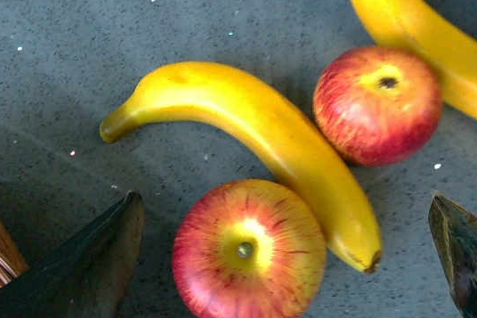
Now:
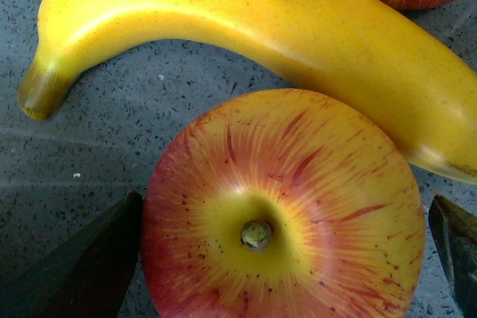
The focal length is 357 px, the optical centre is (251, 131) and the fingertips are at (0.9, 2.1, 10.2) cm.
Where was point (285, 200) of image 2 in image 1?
[265, 236]
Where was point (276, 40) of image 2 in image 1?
[278, 155]
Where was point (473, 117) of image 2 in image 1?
[363, 230]
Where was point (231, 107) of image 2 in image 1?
[250, 184]
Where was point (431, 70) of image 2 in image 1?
[350, 200]
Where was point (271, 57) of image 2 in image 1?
[272, 162]
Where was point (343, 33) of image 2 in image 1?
[313, 165]
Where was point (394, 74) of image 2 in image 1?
[332, 195]
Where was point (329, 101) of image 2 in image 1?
[297, 197]
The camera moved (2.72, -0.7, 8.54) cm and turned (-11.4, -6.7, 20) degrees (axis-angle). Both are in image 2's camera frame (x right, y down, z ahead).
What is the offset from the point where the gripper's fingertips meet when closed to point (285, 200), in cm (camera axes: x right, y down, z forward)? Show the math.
Match in image 1: (265, 236)
Lens distortion: small
Without the rotation = (265, 236) rotated by (11.4, 6.7, -20) degrees = (328, 147)
Disparity in y = 147 - 200 = -53 px
Pixels from centre = 147 - 131 = 16 px
Depth = (focal length * move down - pixels from centre * move ahead) / disparity = (357 * (-0.7) - 16 * 8.54) / (-53) = (-249.9 - 136.64) / (-53) = -386.54 / (-53) = 7.3 cm
Right of the camera = (x - centre x) * depth / focal length = (285 - 251) * 7.3 / 357 = 0.7 cm
Down from the camera = (y - centre y) * depth / focal length = (200 - 131) * 7.3 / 357 = 1.4 cm
From the fingertips = (right, down, depth) - fingertips = (0.7, 1.4, 7.3) - (0.9, 2.1, 10.2) = (-0.2, -0.7, -2.9) cm
Would the fingertips close on that exact spot? no
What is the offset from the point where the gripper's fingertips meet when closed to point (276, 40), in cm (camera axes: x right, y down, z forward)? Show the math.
Match in image 1: (278, 155)
Lens distortion: small
Without the rotation = (278, 155) rotated by (11.4, 6.7, -20) degrees = (315, 66)
Disparity in x = 315 - 276 = 39 px
Pixels from centre = 315 - 251 = 64 px
Depth = (focal length * move right - pixels from centre * move ahead) / disparity = (357 * 2.72 - 64 * 8.54) / 39 = (971.04 - 546.56) / 39 = 424.48 / 39 = 10.9 cm
Right of the camera = (x - centre x) * depth / focal length = (276 - 251) * 10.9 / 357 = 0.8 cm
Down from the camera = (y - centre y) * depth / focal length = (40 - 131) * 10.9 / 357 = -2.8 cm
From the fingertips = (right, down, depth) - fingertips = (0.8, -2.8, 10.9) - (0.9, 2.1, 10.2) = (-0.1, -4.9, 0.7) cm
Would the fingertips close on that exact spot? no
